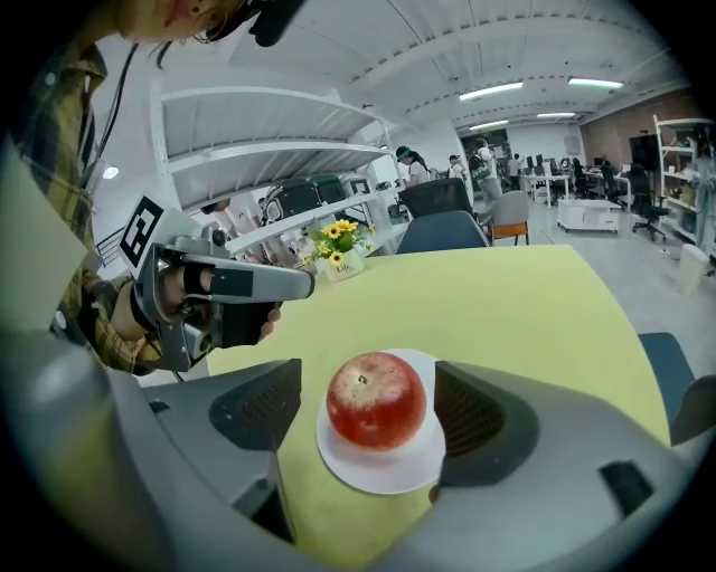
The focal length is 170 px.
### What's the z-distance of the apple at (x=377, y=401) from the camera in cm?
9.5 centimeters

### What's the z-distance of the spot at (x=323, y=312) from the camera in cm?
38.2 centimeters

### Say the depth of the spot at (x=271, y=277). Use cm.
11.8 centimeters

### Is the spot at (x=232, y=248) nearer than 100 centimeters to the camera or not?
yep

### For the log: distance between the spot at (x=238, y=305) and the spot at (x=332, y=392) in cm?
11.6 centimeters

### How big is the depth gap between the spot at (x=317, y=199) and the spot at (x=238, y=305) in cm?
86.9 centimeters

